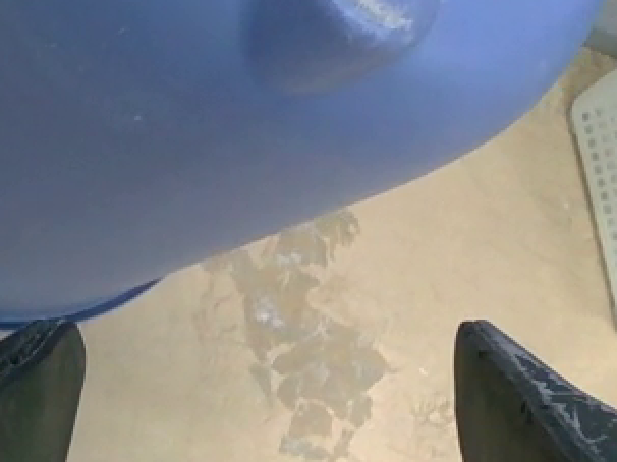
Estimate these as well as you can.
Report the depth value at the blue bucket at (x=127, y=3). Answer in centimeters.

17.3

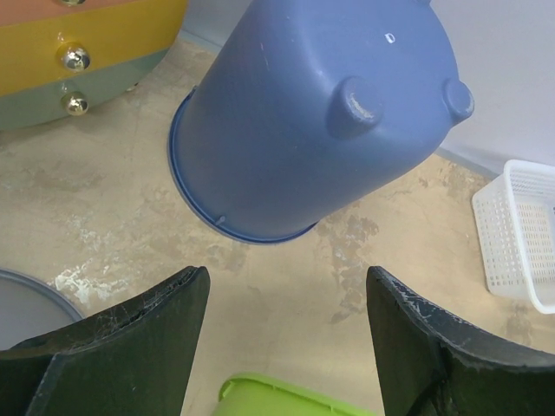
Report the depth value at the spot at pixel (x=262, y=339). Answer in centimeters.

46.3

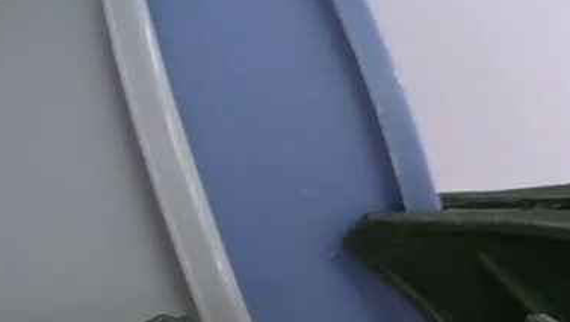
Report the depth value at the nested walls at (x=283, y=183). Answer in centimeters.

19.1

